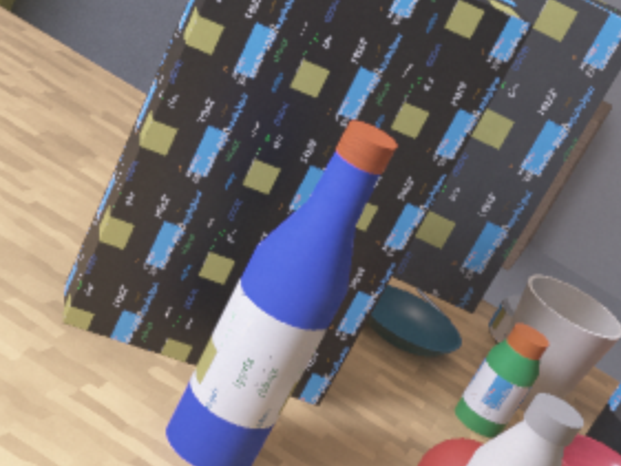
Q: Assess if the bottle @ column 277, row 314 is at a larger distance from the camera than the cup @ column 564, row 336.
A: no
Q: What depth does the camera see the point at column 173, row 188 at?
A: 825 mm
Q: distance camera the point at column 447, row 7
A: 796 mm
